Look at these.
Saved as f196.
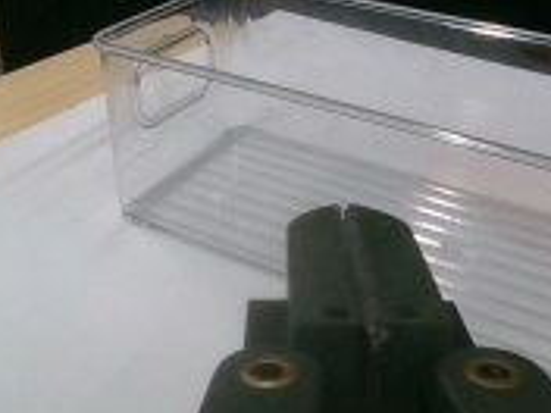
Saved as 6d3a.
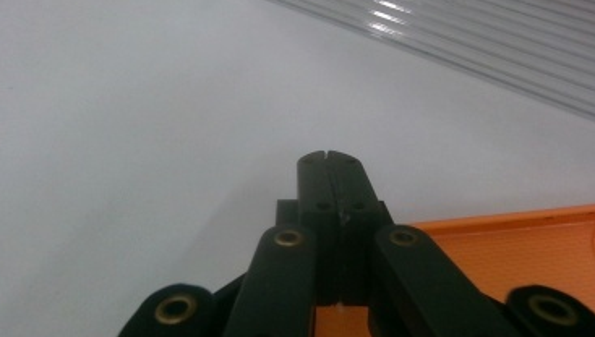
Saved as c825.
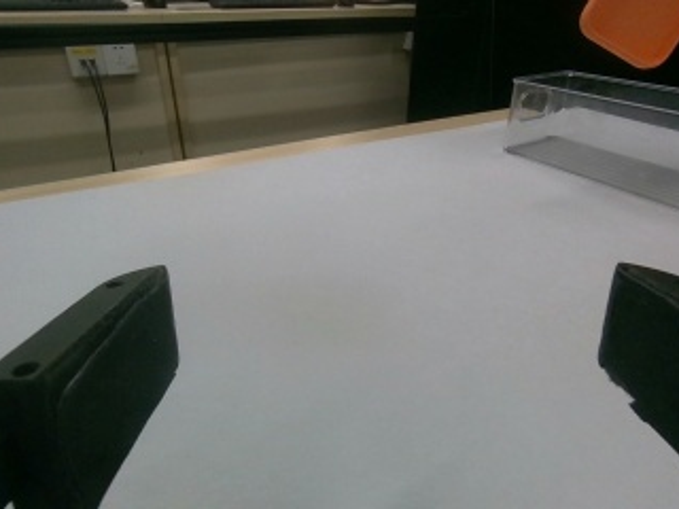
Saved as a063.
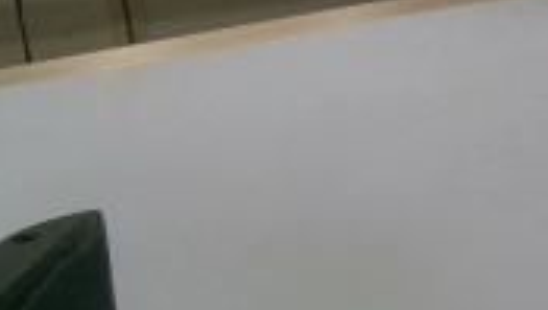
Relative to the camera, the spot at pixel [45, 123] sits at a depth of 36.5 cm.
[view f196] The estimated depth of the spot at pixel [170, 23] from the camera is 26.6 cm.
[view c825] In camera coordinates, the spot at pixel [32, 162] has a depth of 126.7 cm.
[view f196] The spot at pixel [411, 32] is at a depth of 27.3 cm.
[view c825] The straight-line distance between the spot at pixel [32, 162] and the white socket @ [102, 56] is 35.0 cm.
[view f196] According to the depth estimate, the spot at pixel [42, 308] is 22.7 cm from the camera.
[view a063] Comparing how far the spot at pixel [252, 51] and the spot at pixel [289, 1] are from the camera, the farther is the spot at pixel [289, 1].
